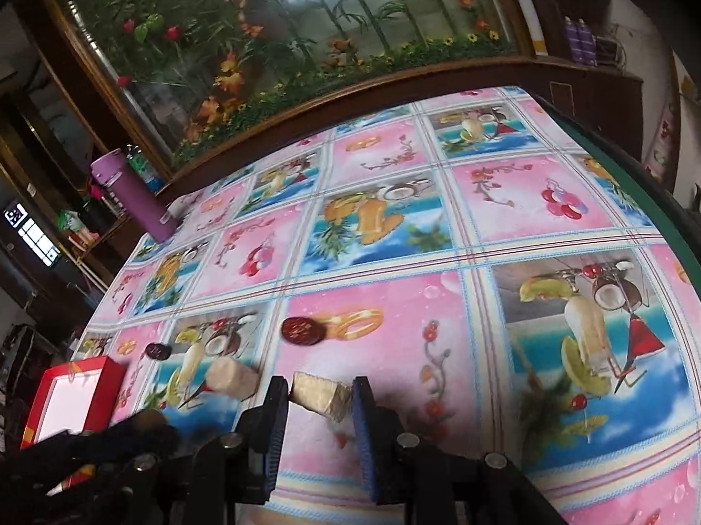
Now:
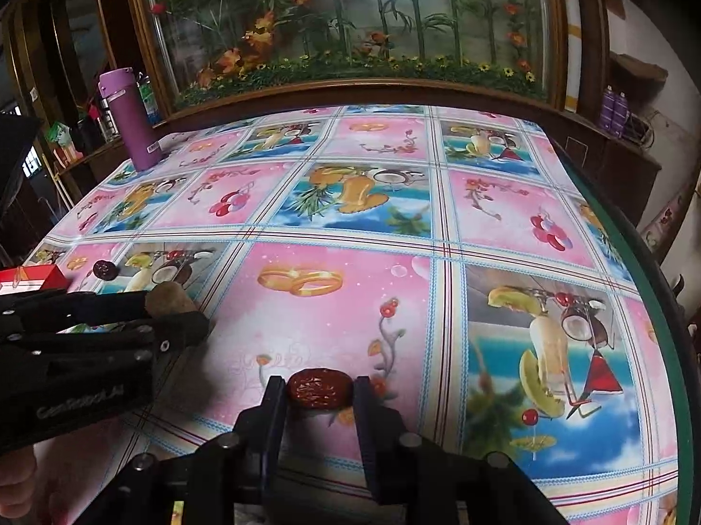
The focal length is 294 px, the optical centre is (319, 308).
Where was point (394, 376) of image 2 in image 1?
[448, 396]
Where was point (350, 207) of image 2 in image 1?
[370, 236]
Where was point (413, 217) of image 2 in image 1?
[431, 230]
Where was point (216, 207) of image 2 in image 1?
[245, 267]
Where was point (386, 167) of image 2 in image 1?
[393, 183]
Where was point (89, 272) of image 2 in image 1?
[141, 354]
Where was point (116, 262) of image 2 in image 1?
[166, 341]
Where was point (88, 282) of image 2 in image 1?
[143, 364]
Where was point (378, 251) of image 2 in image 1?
[407, 277]
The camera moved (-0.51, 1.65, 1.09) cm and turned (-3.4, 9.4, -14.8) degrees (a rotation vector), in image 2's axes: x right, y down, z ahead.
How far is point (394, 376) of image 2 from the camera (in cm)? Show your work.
Match in image 1: (448, 396)
Lens distortion: too large to triangulate
Depth by eye ≈ 13.1 cm
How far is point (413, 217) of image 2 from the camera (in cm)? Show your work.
Match in image 1: (431, 230)
Lens distortion: too large to triangulate
Depth by eye ≈ 20.7 cm
